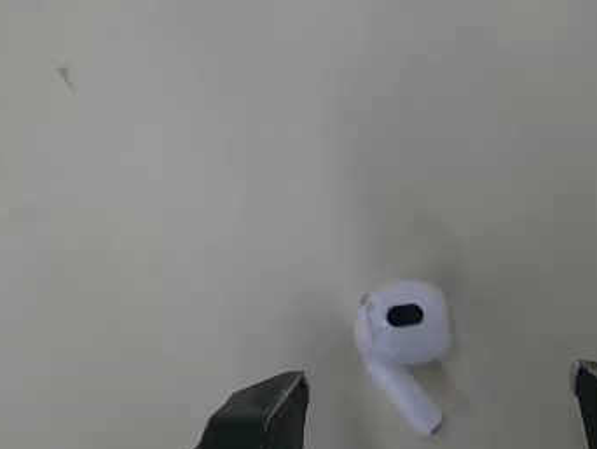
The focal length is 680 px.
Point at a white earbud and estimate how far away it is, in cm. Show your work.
Pixel: (404, 329)
Edges: (403, 282), (403, 414)
Size in the image = 414 - 282 = 132 px
True size ≈ 2.3 cm
Depth = focal length * true size / size in the image = 680 * 2.3 / 132 = 11.8 cm
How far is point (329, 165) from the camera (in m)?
0.110
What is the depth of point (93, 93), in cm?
10.7
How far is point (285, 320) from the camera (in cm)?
11.6
